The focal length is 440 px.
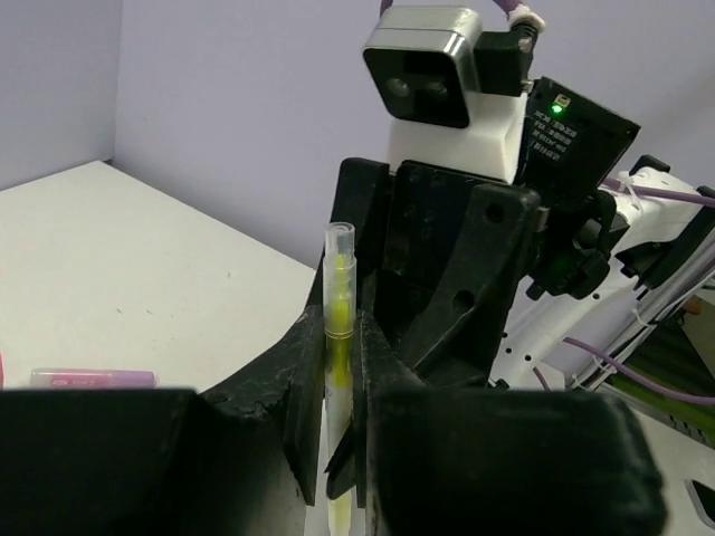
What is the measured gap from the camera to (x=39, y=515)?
1.11 inches

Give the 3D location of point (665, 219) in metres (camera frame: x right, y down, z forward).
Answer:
(0.283, -0.048, 0.399)

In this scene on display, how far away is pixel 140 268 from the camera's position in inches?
25.47

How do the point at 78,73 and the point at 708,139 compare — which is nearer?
the point at 708,139

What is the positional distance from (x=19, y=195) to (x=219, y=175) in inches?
12.20

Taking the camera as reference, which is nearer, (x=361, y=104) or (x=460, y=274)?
(x=460, y=274)

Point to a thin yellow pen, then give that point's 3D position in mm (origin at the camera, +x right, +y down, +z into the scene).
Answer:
(337, 324), at (-6, 15, 128)

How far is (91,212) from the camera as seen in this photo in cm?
70.6

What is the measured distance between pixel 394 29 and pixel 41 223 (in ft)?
2.242

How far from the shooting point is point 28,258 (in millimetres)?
587

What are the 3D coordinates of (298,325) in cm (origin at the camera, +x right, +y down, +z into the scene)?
(-1.7, 1.5, 12.6)

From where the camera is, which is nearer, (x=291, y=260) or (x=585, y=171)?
(x=585, y=171)

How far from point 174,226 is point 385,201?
0.652 meters

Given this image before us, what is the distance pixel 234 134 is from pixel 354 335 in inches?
29.03

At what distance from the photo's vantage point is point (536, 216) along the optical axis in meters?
0.165

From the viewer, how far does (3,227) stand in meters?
0.616

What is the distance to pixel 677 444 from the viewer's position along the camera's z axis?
2.600ft

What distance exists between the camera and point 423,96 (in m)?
0.172
